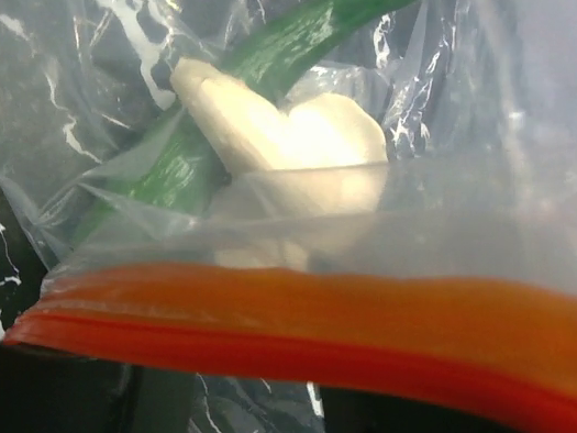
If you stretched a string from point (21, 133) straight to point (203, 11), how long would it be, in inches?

About 3.4 inches

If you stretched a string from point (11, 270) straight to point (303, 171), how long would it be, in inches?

About 3.9 inches

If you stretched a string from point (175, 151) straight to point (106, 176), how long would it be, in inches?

About 1.0 inches

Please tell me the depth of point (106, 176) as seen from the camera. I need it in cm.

About 14.0 centimetres

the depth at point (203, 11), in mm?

About 166 millimetres

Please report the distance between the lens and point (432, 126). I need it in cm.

About 30.2 centimetres

